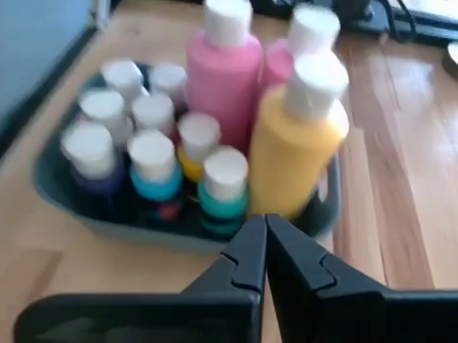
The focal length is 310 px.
Q: Identify whichever of the yellow bottle at (301, 132) and the white cap at (226, 166) lies farther from the camera.
A: white cap
Q: Does the white cap at (226, 166) stretch wider than 4 cm?
A: No.
Q: Not the length, the width: how wide is the small turquoise paint bottle at (221, 187)? Report lengths in centimeters. Number only.
A: 3.3
Q: dist the white cap at (226, 166) to the yellow bottle at (301, 132)? Report lengths in centimeters. Number only.
A: 5.5
Q: What's the distance between the pink squeeze bottle at (224, 48) and the small turquoise paint bottle at (221, 187)? Report lengths in centimeters. Number only.
A: 8.4
